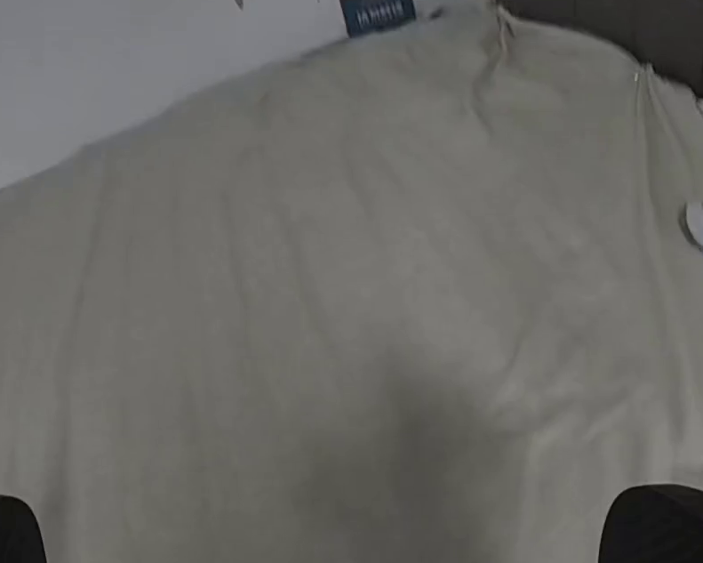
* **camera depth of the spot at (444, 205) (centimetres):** 57.9
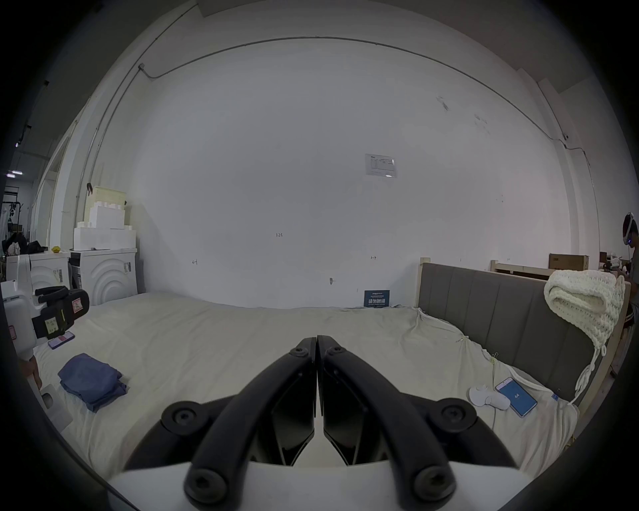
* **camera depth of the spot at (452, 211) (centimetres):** 119.3
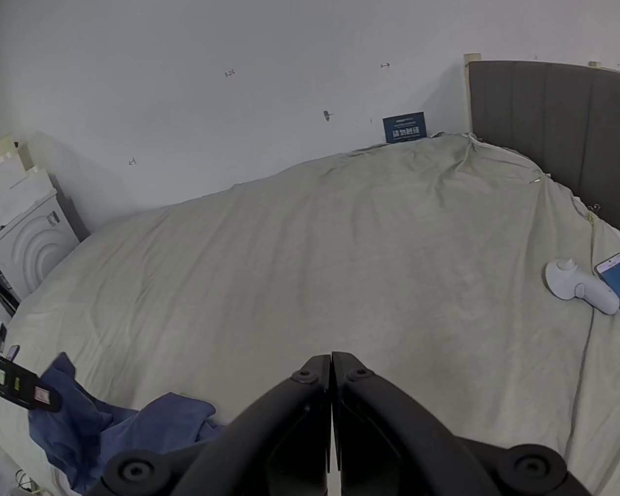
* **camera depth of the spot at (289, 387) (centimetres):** 8.0
